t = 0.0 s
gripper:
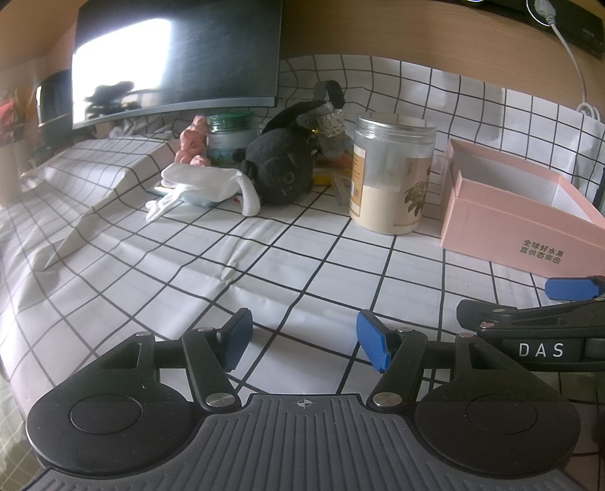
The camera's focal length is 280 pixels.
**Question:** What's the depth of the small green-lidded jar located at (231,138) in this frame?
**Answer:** Approximately 35.2 centimeters.

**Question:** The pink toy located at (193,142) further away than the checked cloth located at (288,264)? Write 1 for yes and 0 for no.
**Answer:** 1

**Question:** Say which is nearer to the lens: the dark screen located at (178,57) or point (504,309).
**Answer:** Point (504,309).

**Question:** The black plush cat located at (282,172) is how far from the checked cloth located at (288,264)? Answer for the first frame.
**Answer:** Approximately 9.6 centimeters.

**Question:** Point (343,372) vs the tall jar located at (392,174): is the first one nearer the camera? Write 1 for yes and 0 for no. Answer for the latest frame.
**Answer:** 1

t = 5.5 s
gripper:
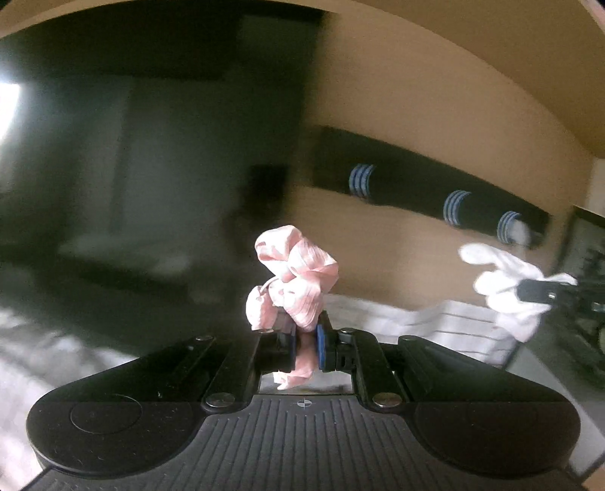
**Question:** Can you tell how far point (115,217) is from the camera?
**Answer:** Approximately 24.4 centimeters.

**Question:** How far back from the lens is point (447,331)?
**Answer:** Approximately 48.8 centimeters.

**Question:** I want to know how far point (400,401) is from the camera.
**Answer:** Approximately 5.8 centimeters.

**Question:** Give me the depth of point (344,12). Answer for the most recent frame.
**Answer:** Approximately 30.0 centimeters.

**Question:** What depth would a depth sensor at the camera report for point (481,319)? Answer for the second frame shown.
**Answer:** Approximately 46.5 centimeters.

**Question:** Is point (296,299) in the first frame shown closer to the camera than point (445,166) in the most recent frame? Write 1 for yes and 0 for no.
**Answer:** 1

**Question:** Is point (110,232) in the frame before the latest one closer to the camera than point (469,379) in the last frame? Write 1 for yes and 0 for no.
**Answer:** 0

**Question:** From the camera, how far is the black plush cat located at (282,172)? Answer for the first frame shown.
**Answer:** Approximately 26.5 centimeters.

